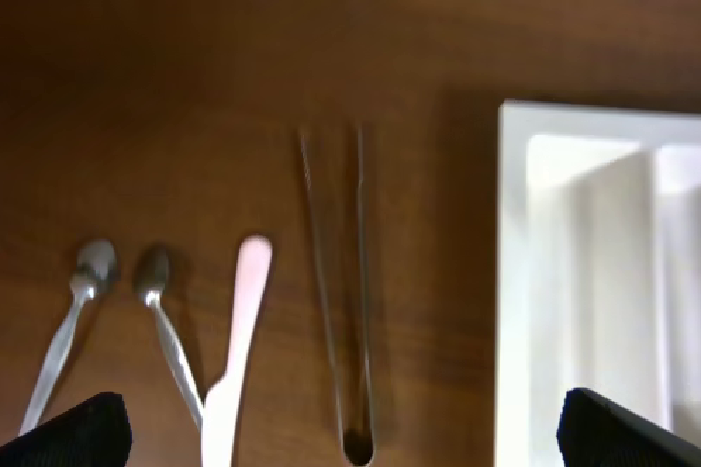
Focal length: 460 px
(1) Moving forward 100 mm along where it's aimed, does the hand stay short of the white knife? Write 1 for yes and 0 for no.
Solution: 1
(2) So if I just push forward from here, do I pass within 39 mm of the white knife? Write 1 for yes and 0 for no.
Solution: 0
